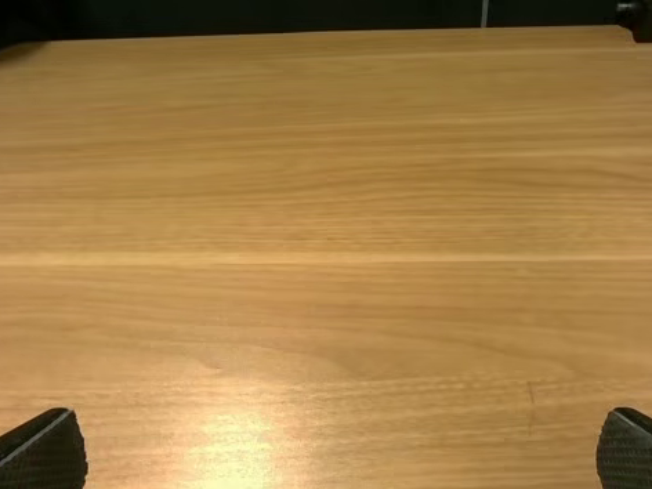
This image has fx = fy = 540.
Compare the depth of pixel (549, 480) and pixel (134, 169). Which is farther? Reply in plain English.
Looks like pixel (134, 169).

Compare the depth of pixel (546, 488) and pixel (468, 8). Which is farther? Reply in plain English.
Looks like pixel (468, 8).

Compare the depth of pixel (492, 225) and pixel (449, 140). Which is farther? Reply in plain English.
Looks like pixel (449, 140).

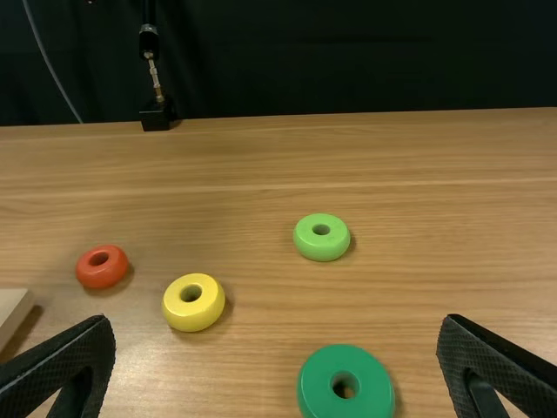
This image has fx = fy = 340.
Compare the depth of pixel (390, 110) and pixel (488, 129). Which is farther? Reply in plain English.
Looks like pixel (390, 110).

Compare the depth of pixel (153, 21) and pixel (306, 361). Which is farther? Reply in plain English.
Looks like pixel (153, 21).

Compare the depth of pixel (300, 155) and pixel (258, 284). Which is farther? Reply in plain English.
Looks like pixel (300, 155).

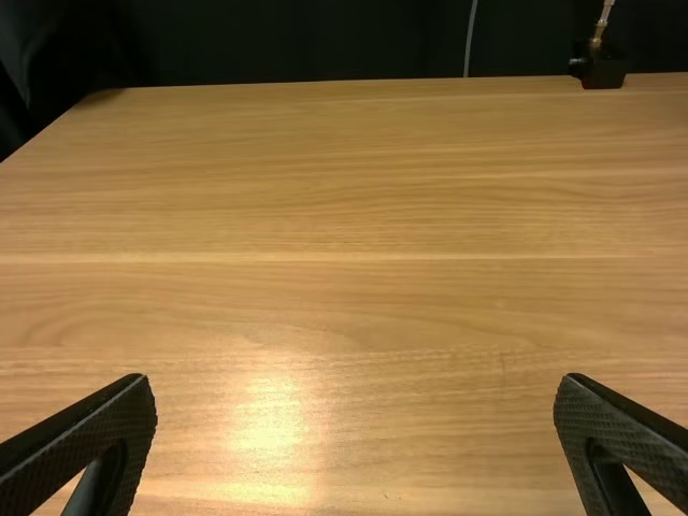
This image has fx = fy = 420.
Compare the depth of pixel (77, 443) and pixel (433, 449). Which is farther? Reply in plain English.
Looks like pixel (433, 449).

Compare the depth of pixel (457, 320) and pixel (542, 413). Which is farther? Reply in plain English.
Looks like pixel (457, 320).

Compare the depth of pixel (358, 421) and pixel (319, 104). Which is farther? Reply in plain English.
Looks like pixel (319, 104).

